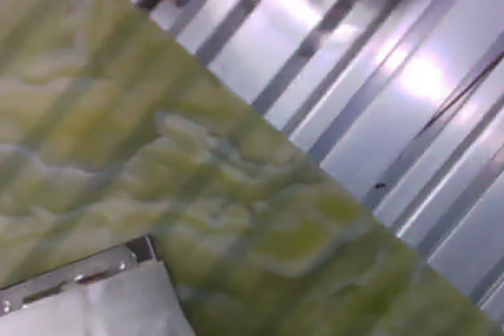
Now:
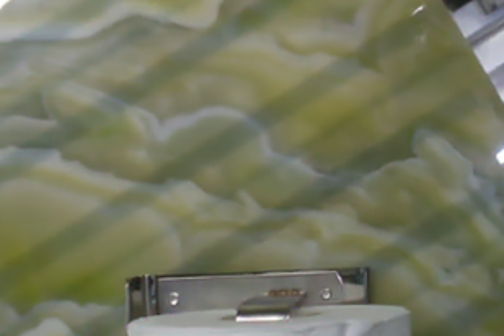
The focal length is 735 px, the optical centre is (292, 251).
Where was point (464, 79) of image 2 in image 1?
[176, 63]
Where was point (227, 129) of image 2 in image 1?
[5, 161]
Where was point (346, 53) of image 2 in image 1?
[78, 71]
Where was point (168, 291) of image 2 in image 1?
[0, 302]
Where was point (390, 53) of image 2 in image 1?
[113, 61]
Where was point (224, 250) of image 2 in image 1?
[35, 256]
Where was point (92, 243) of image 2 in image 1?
out of view
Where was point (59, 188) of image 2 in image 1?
out of view
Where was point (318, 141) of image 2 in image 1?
[80, 148]
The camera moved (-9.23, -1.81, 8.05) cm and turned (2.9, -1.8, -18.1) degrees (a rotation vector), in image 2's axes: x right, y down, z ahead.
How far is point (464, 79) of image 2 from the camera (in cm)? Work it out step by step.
In image 1: (176, 63)
Lens distortion: small
With the camera's turn undone = (176, 63) rotated by (-2.9, 1.8, 18.1) degrees = (258, 80)
Disparity in x = 258 - 464 = -206 px
Pixels from centre = 258 - 292 = -34 px
Depth = (focal length · move right - pixels from centre · move ahead) / disparity = (735 · (-9.23) - (-34) · 8.05) / (-206) = (-6784.05 - (-273.7)) / (-206) = -6510.35 / (-206) = 31.6 cm
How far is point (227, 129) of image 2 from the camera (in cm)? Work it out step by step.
In image 1: (5, 161)
Lens distortion: small
With the camera's turn undone = (5, 161) rotated by (-2.9, 1.8, 18.1) degrees = (68, 119)
Disparity in x = 68 - 227 = -159 px
Pixels from centre = 68 - 292 = -224 px
Depth = (focal length · move right - pixels from centre · move ahead) / disparity = (735 · (-9.23) - (-224) · 8.05) / (-159) = (-6784.05 - (-1803.2)) / (-159) = -4980.85 / (-159) = 31.3 cm
